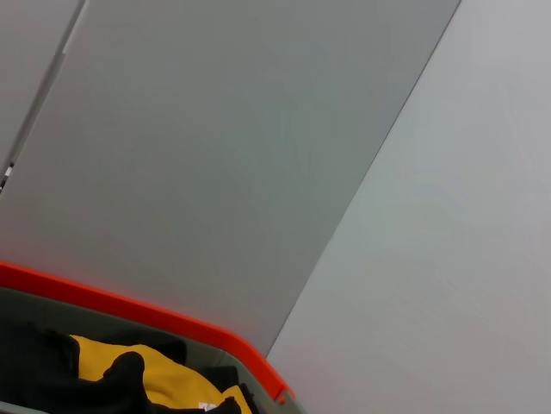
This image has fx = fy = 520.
Find the distance between pixel (534, 103) and the camera.
(A) 6.5 in (B) 20.4 in (C) 9.5 in (D) 13.9 in
=> B
How far does the camera sit from pixel (266, 206)?
(A) 25.9 in (B) 38.9 in (C) 17.3 in
=> A
Can you tell how far pixel (206, 381) is from the camera?
(A) 37.4 in (B) 23.9 in (C) 15.3 in (D) 9.8 in
=> B
How far back from the lens is pixel (153, 188)?
(A) 23.5 in (B) 11.0 in
=> A
